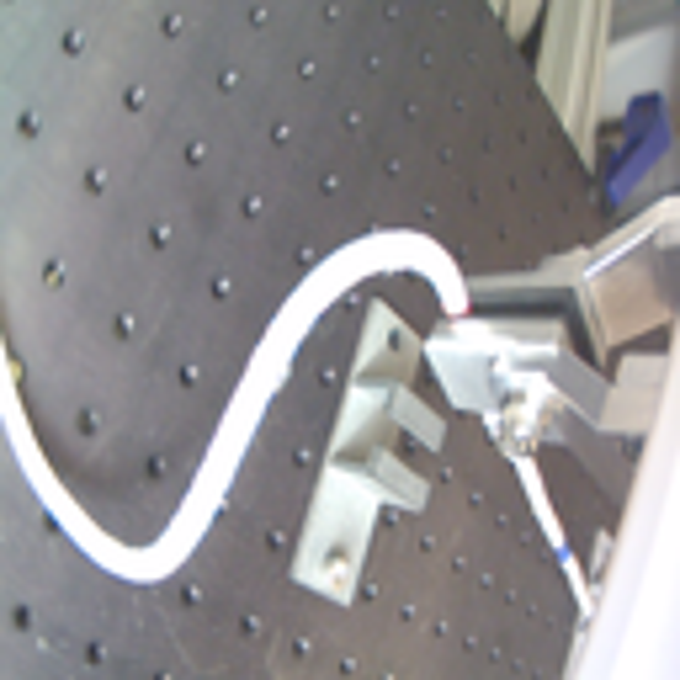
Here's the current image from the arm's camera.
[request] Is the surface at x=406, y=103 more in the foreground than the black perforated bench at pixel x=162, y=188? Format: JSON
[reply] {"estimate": false}
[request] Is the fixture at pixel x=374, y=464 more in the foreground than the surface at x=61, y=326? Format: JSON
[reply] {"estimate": false}
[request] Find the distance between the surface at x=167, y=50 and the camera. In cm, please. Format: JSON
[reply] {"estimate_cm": 17.4}
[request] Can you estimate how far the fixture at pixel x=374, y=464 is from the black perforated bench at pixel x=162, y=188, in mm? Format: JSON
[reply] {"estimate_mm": 98}
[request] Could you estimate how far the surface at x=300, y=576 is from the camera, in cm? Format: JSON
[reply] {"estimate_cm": 20.0}
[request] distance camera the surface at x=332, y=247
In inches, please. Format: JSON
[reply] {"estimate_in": 8.4}
